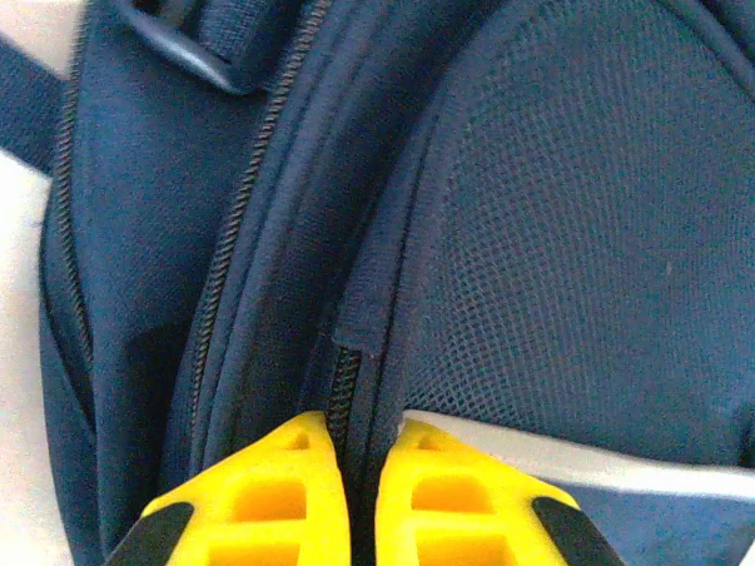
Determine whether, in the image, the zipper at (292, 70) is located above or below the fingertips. above
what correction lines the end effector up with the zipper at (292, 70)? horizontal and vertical left by 0.013 meters, then up by 0.064 meters
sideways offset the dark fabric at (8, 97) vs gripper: left by 0.091 meters
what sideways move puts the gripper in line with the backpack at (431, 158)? right by 0.011 meters
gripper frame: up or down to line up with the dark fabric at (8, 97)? up
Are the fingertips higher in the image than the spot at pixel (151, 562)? yes
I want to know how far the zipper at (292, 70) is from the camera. 0.088 meters
